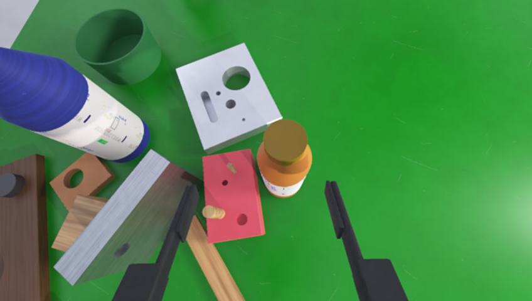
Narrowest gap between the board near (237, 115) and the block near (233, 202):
18 millimeters
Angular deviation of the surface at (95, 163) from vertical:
90 degrees
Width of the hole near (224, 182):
7 millimeters
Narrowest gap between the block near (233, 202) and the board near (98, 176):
130 millimeters
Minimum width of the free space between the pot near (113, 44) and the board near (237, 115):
43 millimeters
